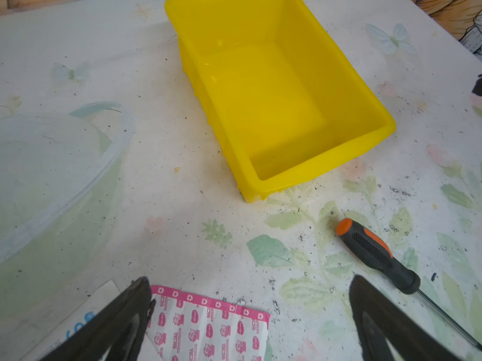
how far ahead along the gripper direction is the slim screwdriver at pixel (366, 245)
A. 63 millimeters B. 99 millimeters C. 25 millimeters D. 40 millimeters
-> B.
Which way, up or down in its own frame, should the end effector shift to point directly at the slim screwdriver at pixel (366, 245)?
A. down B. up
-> A.
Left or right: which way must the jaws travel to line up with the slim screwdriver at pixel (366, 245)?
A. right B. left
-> A.
